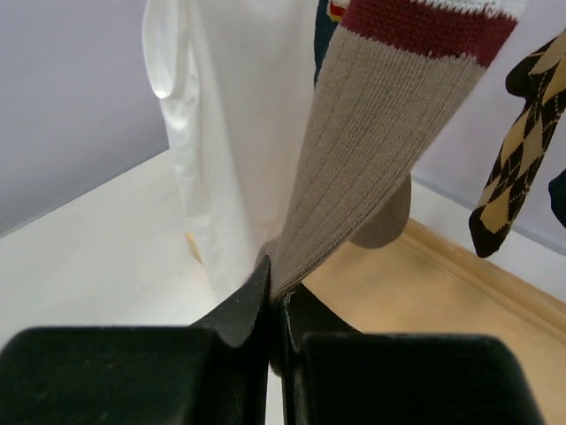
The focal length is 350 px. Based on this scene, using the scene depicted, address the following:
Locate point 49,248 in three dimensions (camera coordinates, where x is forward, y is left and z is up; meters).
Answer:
(0.533, 0.363, -0.051)

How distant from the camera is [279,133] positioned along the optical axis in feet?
1.330

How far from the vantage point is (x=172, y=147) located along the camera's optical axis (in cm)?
28.7

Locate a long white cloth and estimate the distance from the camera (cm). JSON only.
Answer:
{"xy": [234, 133], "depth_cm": 30.4}

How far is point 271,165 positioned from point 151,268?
0.238 m

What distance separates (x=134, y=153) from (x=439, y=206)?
0.605 metres

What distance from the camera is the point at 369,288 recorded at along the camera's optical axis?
0.465m

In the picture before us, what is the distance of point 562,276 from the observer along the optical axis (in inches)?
18.67

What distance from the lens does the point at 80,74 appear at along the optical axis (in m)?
0.583

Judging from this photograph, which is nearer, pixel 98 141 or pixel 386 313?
pixel 386 313

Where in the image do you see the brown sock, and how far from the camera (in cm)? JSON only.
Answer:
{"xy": [380, 150], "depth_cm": 9.1}

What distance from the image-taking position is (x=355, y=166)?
93 mm

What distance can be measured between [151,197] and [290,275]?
1.832 feet

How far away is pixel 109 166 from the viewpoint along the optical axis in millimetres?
701

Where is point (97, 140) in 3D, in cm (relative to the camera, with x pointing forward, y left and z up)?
(66.0, 35.6, 14.4)

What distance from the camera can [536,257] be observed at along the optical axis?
498 mm

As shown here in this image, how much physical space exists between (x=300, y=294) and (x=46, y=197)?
27.68 inches

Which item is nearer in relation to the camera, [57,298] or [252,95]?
[252,95]

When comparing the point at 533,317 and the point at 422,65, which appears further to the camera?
the point at 533,317

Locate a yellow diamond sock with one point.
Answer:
(513, 159)
